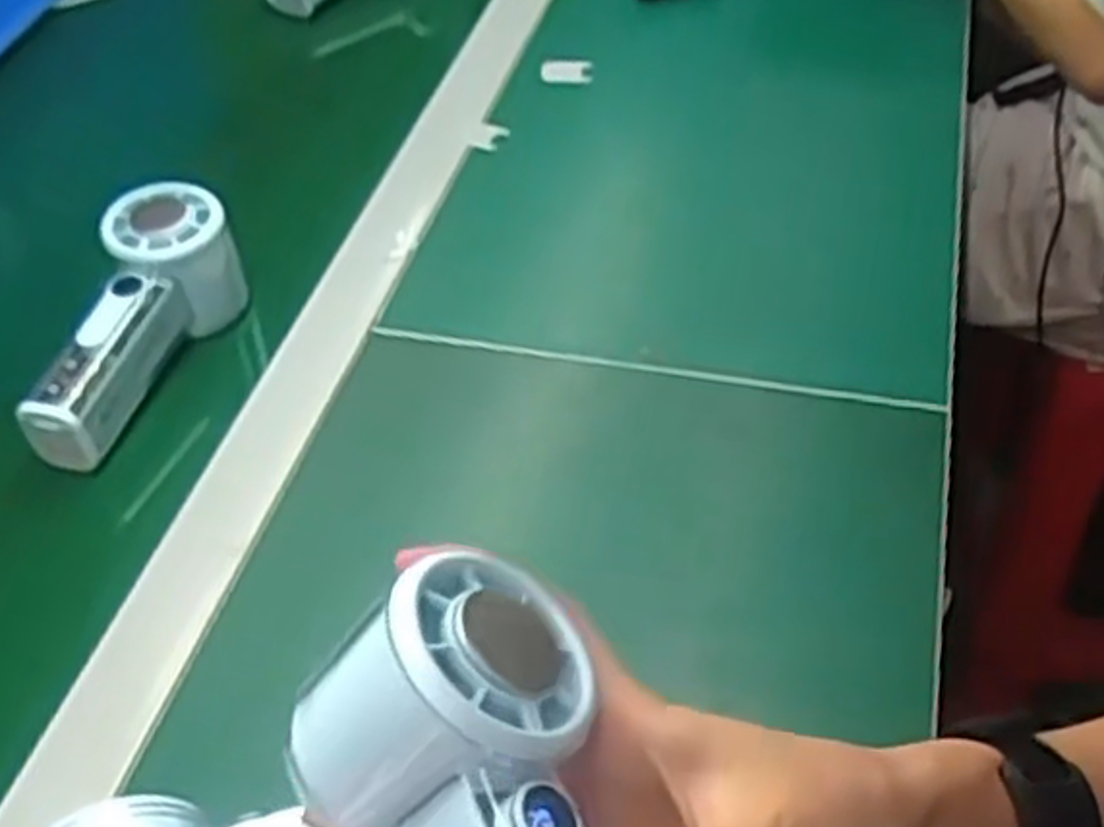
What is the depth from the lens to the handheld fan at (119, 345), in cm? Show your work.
Edges: (226, 208), (19, 427)
Real span parallel to the image plane ≈ 14.5 cm
Span in pixels = √((226 − 19)² + (427 − 208)²) = 301 px
Focal length ≈ 1270 px
Depth = focal length × real span / span in pixels = 1270 × 14.5 / 301 = 61.2 cm
